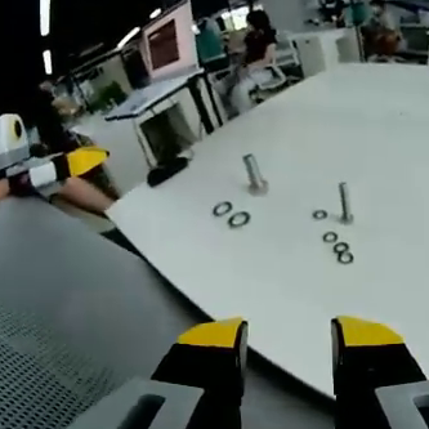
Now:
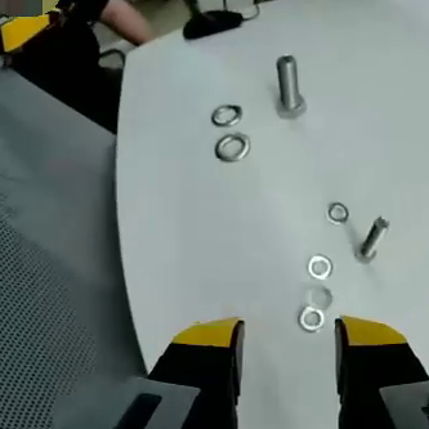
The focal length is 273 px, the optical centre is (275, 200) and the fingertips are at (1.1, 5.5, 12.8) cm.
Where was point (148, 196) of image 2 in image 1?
[199, 268]
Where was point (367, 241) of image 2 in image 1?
[344, 209]
